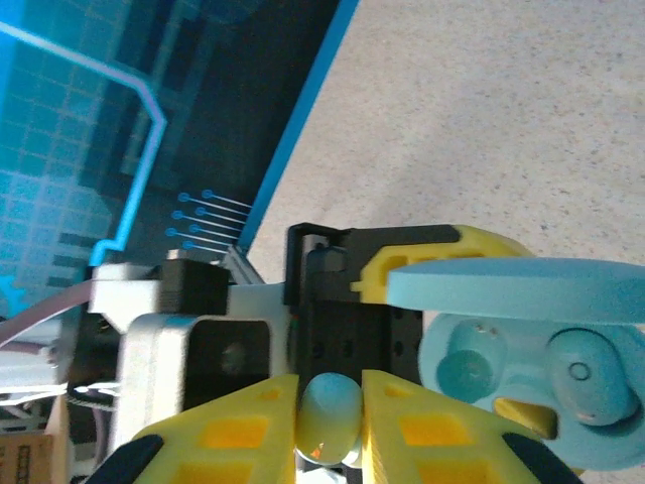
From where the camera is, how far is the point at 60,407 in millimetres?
1947

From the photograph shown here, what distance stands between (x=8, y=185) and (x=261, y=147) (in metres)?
0.41

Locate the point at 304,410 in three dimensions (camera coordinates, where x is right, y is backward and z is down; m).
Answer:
(-0.004, -0.083, 0.035)

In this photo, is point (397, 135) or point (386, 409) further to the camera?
point (397, 135)

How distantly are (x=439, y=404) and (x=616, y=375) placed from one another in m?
0.04

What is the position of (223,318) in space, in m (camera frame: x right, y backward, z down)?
(-0.028, -0.109, 0.020)

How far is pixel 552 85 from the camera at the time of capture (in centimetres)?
37.1

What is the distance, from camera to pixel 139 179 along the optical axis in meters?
0.68

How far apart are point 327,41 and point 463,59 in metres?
0.33

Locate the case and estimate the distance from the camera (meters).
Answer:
(524,373), 0.099 meters

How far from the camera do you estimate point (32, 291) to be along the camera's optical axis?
0.67m

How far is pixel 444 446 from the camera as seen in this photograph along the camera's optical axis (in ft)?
0.20

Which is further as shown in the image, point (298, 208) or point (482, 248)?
point (298, 208)

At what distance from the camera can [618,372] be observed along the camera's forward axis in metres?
0.09

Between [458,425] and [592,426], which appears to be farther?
[592,426]

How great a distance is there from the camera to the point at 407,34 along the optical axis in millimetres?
537

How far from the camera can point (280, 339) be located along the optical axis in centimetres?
15.5

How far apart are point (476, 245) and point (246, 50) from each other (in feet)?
2.19
